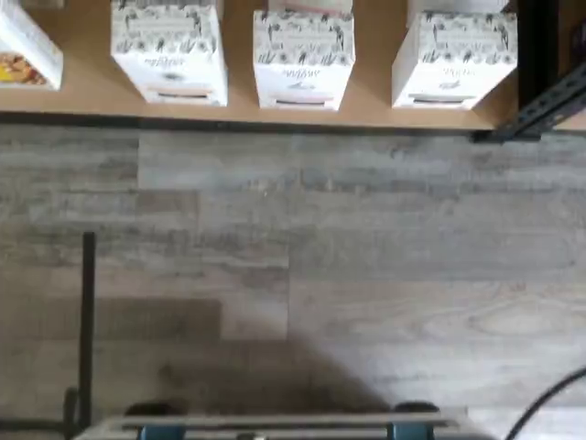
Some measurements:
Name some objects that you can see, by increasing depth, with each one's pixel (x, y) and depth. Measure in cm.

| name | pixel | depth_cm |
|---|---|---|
| white food box | [171, 54] | 65.9 |
| white food box | [302, 60] | 66.1 |
| white food box | [444, 60] | 66.2 |
| white food box | [28, 58] | 73.1 |

